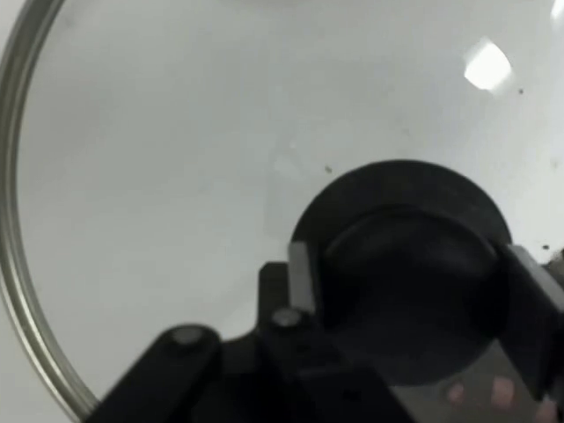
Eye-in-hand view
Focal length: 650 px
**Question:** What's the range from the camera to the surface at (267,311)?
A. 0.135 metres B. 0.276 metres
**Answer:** A

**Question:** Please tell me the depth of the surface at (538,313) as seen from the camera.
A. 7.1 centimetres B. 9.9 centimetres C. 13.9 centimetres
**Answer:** C

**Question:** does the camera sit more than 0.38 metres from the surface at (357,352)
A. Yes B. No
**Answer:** B

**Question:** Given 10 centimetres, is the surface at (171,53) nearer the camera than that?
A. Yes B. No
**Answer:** B

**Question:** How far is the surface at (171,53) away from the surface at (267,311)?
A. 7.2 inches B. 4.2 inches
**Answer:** A

